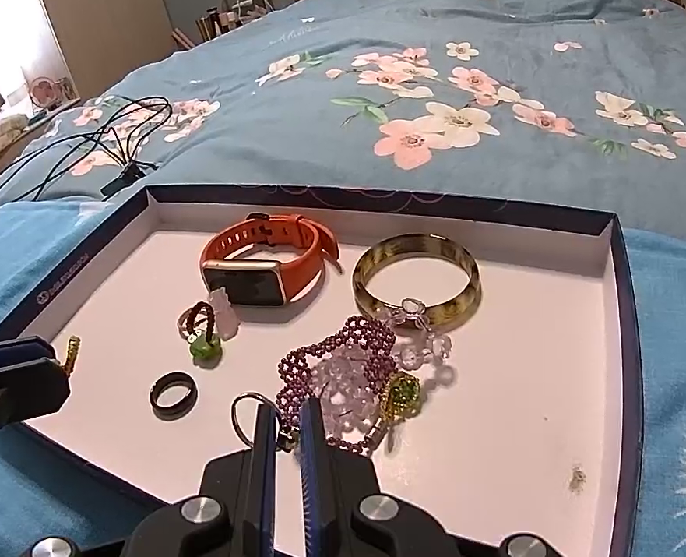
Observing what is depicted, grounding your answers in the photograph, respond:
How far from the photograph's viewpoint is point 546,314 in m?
0.208

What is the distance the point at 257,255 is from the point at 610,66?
85.0 cm

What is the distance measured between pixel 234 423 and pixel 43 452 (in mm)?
99

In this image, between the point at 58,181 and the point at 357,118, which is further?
the point at 58,181

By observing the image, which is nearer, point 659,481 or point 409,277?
point 659,481

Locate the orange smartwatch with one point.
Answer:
(270, 256)

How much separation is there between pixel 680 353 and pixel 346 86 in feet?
1.702

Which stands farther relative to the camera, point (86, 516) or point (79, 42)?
point (79, 42)

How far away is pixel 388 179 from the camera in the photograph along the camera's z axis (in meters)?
0.450

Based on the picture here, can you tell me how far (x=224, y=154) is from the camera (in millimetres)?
530

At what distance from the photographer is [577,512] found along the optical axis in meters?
0.136

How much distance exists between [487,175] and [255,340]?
30.4 centimetres

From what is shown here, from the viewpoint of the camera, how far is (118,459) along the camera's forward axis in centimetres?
17.8

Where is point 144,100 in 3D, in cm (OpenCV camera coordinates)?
(-45.5, -42.7, 100.2)

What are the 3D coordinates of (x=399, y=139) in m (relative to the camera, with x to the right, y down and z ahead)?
(0.061, -0.144, 0.483)

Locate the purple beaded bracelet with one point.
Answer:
[344, 365]

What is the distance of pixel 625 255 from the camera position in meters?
0.186

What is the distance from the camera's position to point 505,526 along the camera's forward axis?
138 mm

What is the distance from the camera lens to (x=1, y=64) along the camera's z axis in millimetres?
1896

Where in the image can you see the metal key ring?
(252, 412)

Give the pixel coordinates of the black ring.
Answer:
(173, 390)
